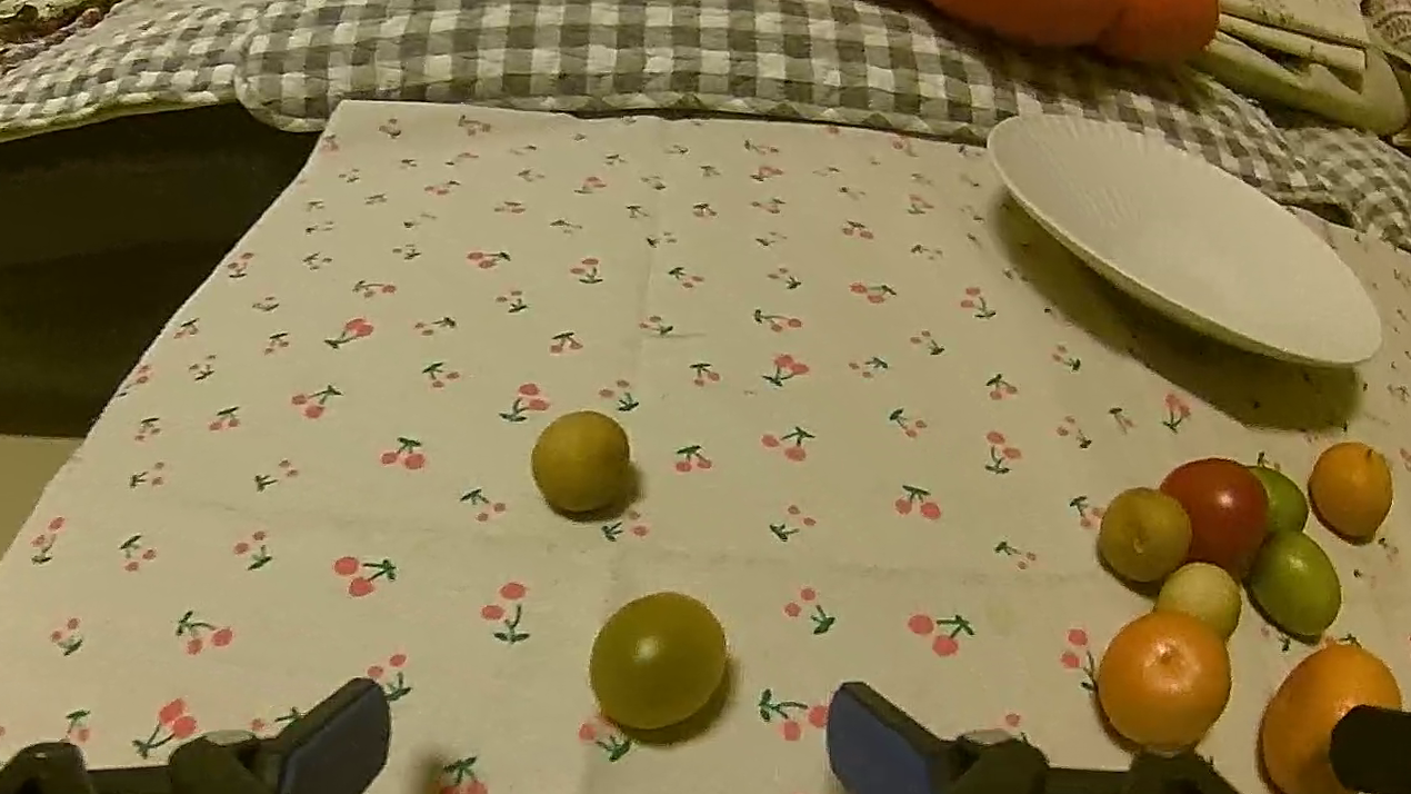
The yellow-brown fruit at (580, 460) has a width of 2.7 centimetres.
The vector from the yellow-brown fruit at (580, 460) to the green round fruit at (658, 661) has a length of 6.6 centimetres.
